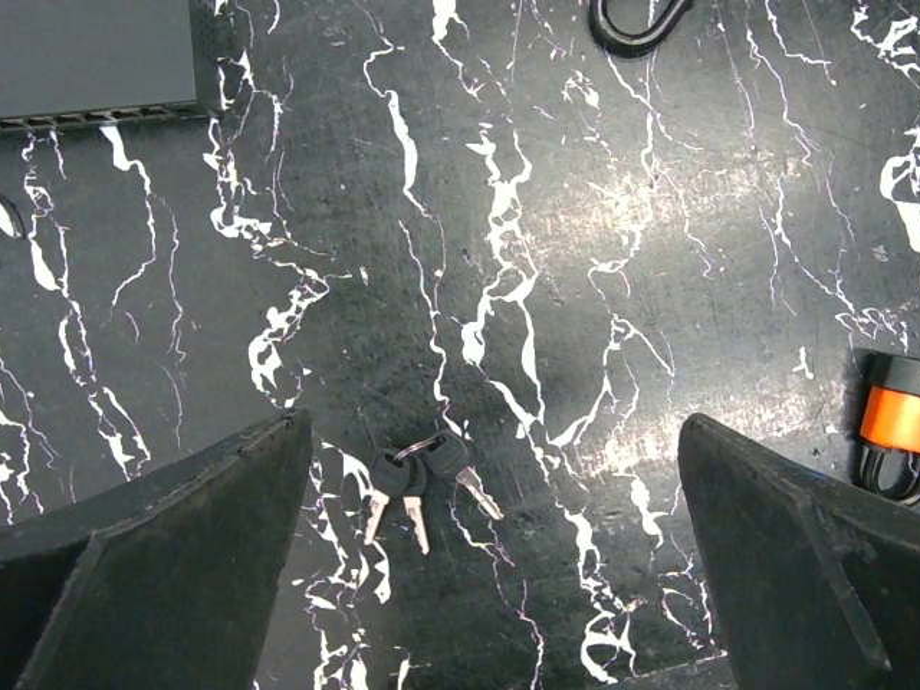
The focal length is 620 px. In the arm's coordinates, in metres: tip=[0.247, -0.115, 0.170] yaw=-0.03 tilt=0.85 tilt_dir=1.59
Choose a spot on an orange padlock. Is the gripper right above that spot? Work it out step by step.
Orange padlock: pixel (919, 420)
Where the gripper would land: (512, 377)
Error right in the picture ≈ 0.183 m
Error up in the picture ≈ -0.017 m
Picture right, in the arm's axes = (cos(yaw), sin(yaw)) = (cos(-0.03), sin(-0.03)) = (1.000, -0.030)
Picture up, in the arm's axes = (-sin(yaw), cos(yaw)) = (0.030, 1.000)
Move = error right * picture right + error up * picture up = 0.183 * (1.000, -0.030) + (-0.017) * (0.030, 1.000) = (0.182, -0.022) m
New position = tip + move = (0.247, -0.115) + (0.182, -0.022) = (0.429, -0.137) m
Distance to move = sqrt(0.182^2 + (-0.022)^2) = 0.183 m
Lined up (within 0.02 m)? 0.183 >= 0.02, so no
